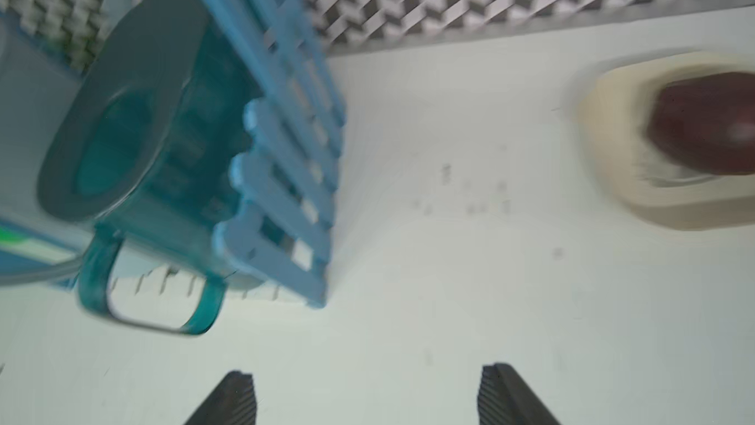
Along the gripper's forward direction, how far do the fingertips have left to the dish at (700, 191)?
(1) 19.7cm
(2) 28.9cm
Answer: 1
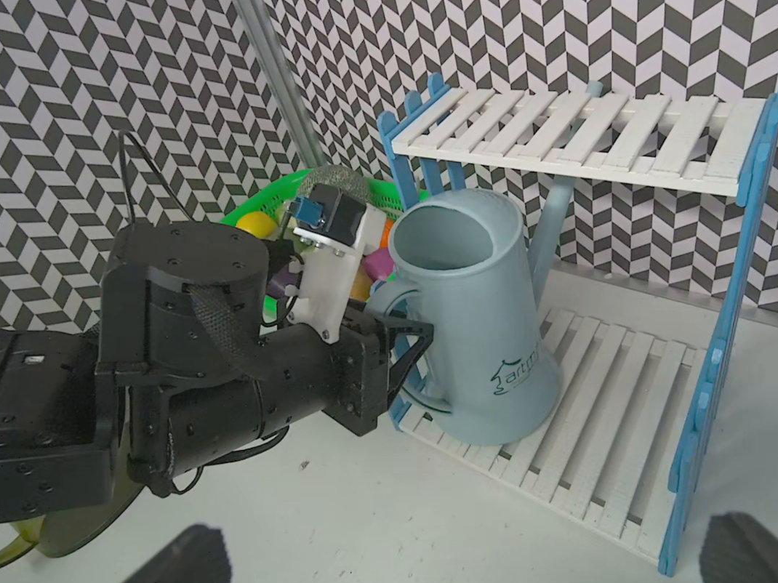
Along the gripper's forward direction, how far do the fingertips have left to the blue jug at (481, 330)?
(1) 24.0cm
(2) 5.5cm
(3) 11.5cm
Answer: 1
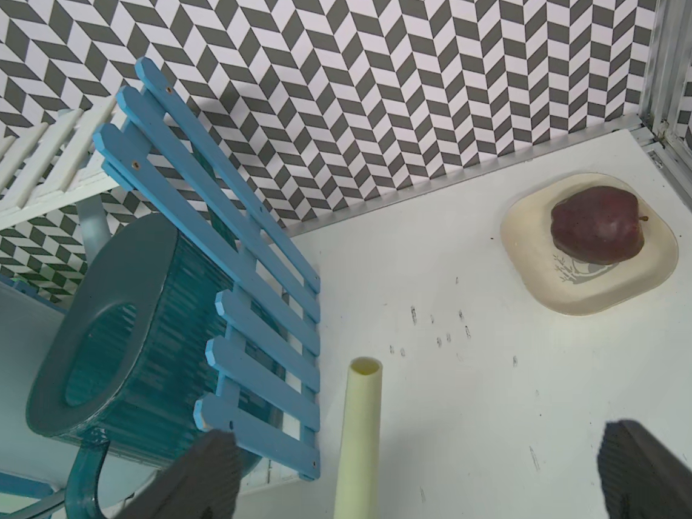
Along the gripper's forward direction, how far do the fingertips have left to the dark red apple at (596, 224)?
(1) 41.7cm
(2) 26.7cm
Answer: 2
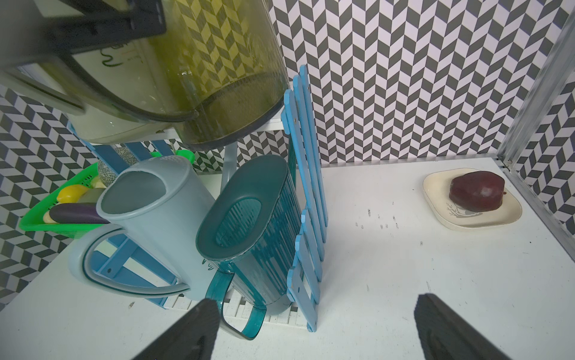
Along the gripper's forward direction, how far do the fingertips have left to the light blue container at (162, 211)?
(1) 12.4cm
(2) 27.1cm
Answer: 1
